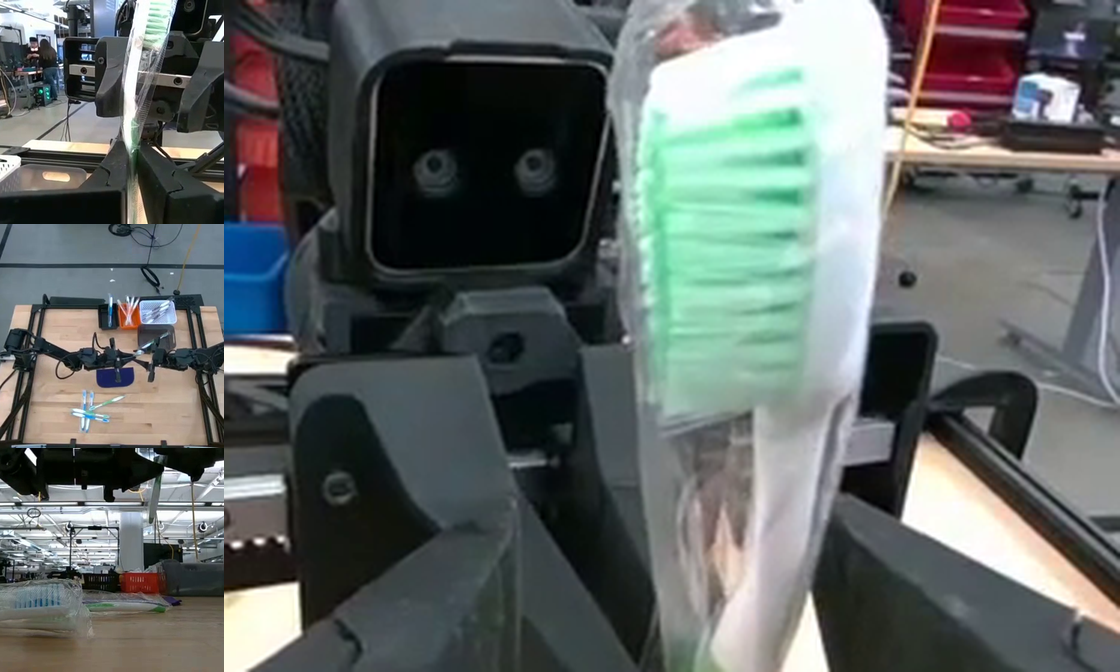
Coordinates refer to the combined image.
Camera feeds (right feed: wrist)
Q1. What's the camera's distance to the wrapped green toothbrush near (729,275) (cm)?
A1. I'd say 8.3 cm.

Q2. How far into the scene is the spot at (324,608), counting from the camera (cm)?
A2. That's 15.3 cm.

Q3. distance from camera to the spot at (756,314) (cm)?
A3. Depth: 8.3 cm.

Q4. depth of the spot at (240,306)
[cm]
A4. Roughly 203.6 cm from the viewpoint.

